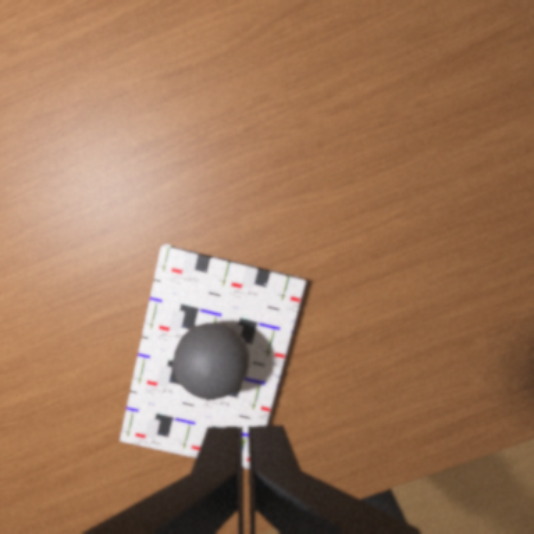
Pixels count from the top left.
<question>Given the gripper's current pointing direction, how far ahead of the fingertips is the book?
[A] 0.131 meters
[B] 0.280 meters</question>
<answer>B</answer>
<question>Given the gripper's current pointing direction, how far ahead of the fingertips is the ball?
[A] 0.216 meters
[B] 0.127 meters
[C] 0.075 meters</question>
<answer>A</answer>
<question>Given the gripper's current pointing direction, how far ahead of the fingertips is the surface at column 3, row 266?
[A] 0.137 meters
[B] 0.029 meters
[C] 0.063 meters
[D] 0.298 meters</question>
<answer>D</answer>
